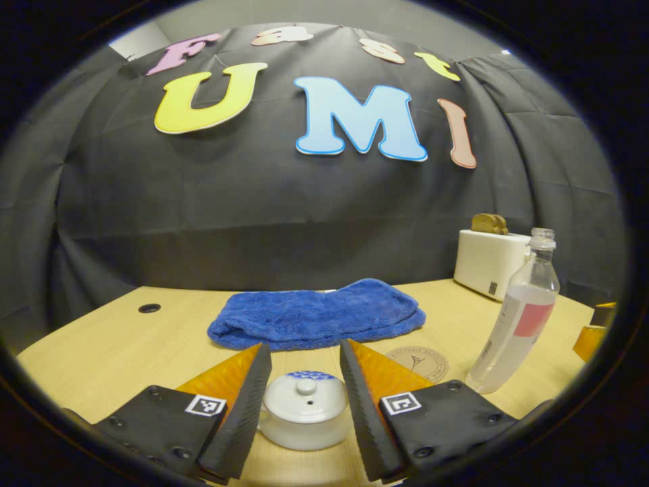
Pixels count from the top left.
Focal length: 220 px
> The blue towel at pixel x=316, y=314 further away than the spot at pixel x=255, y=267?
No.
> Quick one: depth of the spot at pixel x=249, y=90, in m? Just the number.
0.443
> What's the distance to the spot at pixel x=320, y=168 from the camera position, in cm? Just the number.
50.9
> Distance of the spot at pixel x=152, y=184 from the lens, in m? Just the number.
0.439
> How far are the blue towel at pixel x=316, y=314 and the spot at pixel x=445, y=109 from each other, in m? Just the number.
0.798
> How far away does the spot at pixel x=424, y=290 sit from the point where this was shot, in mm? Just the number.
521
